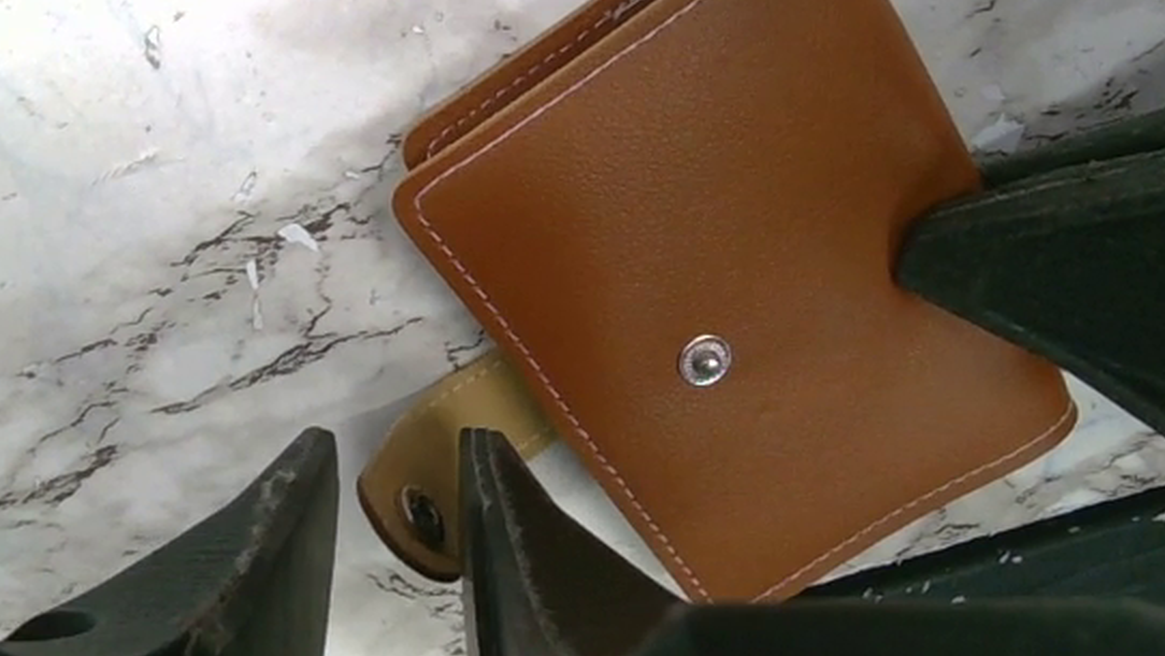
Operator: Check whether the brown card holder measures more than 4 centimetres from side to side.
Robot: yep
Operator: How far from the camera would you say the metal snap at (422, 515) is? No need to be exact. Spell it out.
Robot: sixteen centimetres
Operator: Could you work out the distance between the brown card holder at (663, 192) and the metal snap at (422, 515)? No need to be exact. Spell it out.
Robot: seven centimetres
